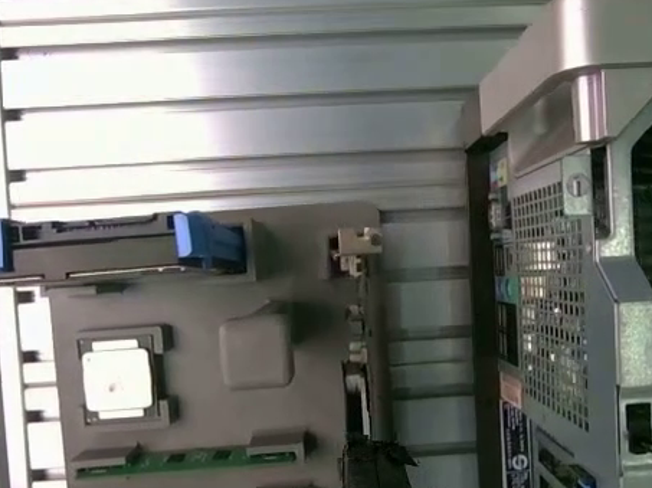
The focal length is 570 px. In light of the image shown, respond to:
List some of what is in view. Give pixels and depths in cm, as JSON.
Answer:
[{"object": "case", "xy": [580, 294], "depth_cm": 23.9}, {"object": "tray", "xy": [176, 308], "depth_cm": 37.1}, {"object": "gpu", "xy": [356, 367], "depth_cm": 30.3}]

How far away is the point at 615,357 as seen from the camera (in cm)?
20.9

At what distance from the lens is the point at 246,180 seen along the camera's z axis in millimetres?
383

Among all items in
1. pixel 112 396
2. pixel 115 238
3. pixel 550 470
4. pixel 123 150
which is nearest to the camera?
pixel 115 238

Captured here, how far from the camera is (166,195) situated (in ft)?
1.256

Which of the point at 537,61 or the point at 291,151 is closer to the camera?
the point at 537,61

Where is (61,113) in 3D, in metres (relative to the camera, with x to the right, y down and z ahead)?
(-0.175, -0.086, 0.386)

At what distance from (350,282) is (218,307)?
8.8 cm

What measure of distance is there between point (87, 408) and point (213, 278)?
0.118 m

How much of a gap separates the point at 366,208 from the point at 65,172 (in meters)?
0.200

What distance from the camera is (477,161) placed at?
363 millimetres

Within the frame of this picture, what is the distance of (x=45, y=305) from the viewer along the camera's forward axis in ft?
1.238

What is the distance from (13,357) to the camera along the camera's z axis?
37.6cm

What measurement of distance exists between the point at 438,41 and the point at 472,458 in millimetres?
282

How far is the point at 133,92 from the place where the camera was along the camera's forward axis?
1.263 feet

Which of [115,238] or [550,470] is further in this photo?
[550,470]

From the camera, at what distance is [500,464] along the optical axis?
1.167 feet

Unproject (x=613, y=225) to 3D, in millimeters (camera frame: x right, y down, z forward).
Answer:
(117, -8, 225)
